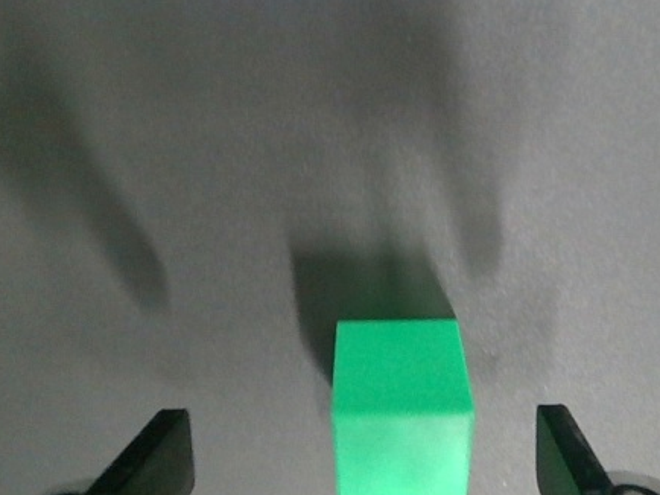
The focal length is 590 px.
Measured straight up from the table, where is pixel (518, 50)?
Its height is 0.000 metres.
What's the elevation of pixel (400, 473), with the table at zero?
It's 0.034 metres up.
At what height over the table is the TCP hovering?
I'd estimate 0.021 metres.
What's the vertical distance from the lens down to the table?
The camera is at 0.132 metres.
